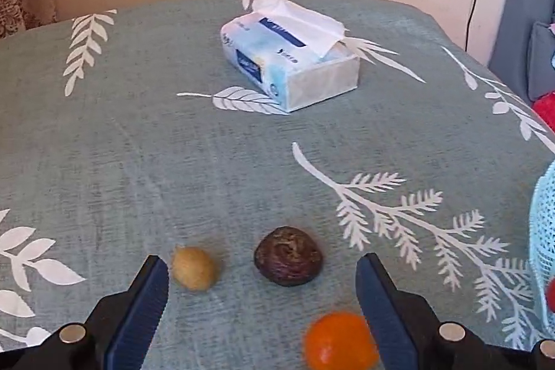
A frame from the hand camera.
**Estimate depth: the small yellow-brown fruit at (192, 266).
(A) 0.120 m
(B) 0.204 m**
B

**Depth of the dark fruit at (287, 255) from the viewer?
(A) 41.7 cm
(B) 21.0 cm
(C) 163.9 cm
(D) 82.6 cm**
B

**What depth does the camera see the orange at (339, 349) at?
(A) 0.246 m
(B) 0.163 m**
B

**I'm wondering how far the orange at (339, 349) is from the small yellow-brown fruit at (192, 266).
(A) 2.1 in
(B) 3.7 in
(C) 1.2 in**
B

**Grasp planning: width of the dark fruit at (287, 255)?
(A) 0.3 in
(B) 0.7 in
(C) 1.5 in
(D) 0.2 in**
C

